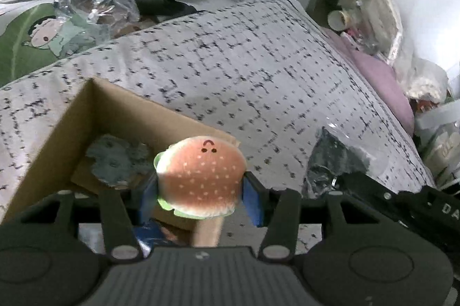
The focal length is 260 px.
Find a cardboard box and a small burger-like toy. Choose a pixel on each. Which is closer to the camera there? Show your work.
Cardboard box: at (102, 108), depth ~ 24.2 cm
Small burger-like toy: at (200, 171), depth ~ 12.9 cm
Compare the depths: 12.9 < 24.2
Closer to the camera: small burger-like toy
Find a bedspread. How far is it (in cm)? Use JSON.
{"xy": [254, 71], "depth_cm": 39.8}
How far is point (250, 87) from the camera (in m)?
0.38
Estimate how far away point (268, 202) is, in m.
0.10
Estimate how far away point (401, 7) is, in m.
0.67
